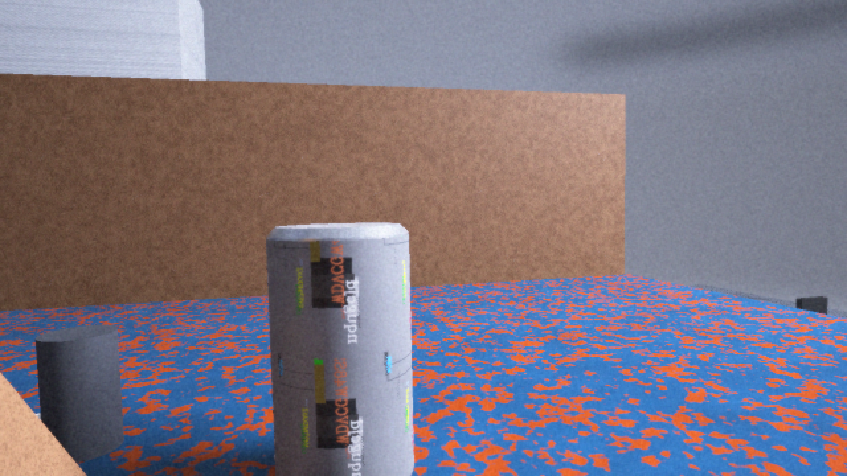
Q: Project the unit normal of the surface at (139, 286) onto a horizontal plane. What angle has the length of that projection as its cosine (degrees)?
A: roughly 0°
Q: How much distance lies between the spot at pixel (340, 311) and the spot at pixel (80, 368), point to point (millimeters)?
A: roughly 159 millimeters
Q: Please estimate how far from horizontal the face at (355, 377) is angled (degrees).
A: roughly 90°
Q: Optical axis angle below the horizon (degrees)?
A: roughly 4°
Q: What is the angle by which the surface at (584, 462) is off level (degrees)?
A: roughly 0°
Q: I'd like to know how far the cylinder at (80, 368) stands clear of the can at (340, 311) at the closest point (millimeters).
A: roughly 103 millimeters
